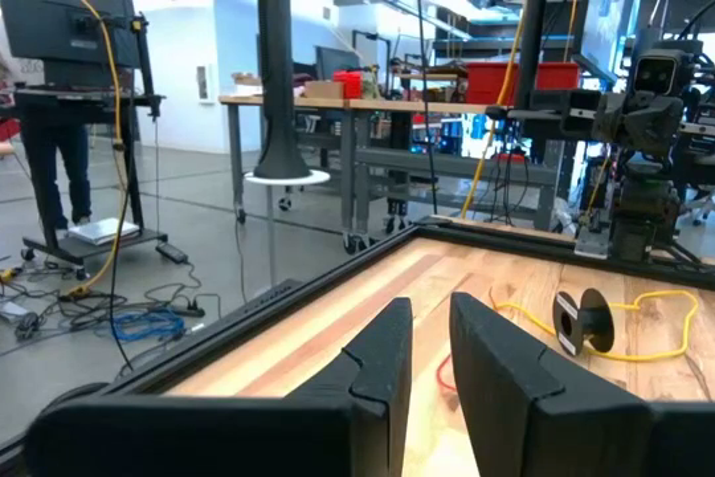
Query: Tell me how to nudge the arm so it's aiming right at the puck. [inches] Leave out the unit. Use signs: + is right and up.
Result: (+7.3, -6.6)
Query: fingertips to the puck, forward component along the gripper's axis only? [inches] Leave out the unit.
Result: 11.4
